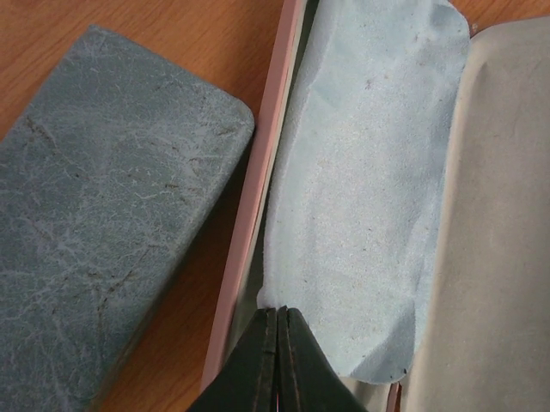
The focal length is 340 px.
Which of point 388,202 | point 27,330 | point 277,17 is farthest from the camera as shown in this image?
point 277,17

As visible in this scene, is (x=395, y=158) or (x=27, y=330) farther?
(x=395, y=158)

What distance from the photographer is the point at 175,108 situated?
0.106m

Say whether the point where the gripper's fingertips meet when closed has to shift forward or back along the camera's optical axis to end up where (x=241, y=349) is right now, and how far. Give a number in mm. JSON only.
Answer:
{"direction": "back", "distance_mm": 27}

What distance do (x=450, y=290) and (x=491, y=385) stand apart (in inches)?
1.39

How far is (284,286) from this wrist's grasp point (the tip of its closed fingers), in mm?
14

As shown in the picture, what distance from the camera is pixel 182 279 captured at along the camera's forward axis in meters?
0.131

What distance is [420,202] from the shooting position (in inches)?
5.05

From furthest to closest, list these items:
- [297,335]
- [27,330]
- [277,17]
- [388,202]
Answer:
[277,17] > [388,202] > [27,330] > [297,335]

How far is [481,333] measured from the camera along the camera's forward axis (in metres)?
0.125

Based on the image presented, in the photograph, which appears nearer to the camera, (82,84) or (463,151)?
(82,84)

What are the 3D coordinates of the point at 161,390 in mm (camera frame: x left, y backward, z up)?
(42, -126, -69)

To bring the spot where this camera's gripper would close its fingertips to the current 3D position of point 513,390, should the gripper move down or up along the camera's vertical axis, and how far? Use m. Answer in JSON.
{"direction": "down", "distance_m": 0.031}

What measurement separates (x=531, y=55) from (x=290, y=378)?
0.160m

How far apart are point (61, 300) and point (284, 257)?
0.066 metres

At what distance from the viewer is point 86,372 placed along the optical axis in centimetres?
9.4

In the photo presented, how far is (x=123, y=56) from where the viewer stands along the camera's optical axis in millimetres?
108

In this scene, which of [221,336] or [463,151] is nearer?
[221,336]

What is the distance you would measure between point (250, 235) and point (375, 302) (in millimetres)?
54

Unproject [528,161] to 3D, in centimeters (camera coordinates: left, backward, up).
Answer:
(-10.2, -13.2, 1.8)

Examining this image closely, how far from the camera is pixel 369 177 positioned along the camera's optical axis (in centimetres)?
12.2

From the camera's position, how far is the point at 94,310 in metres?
0.096

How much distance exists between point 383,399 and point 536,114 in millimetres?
127

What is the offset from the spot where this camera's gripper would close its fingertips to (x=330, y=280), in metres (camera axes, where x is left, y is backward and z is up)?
(-0.018, -0.018, 0.010)

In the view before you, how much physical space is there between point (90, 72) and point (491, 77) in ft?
0.505

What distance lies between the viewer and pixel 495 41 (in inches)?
5.58

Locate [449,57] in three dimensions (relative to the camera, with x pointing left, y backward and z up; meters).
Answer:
(-0.071, -0.134, 0.060)
